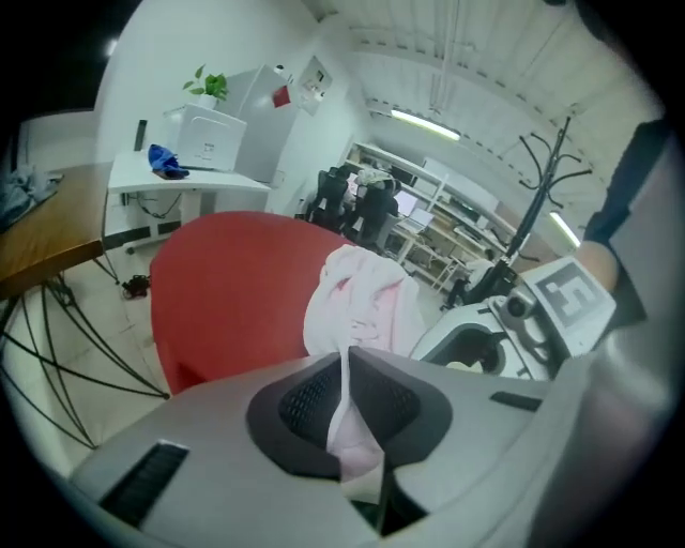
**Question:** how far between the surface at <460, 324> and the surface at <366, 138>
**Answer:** 423.4 cm

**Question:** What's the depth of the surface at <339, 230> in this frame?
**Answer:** 225.9 cm

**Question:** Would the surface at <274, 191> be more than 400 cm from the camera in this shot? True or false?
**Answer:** False

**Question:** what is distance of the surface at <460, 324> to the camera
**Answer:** 12.2 cm

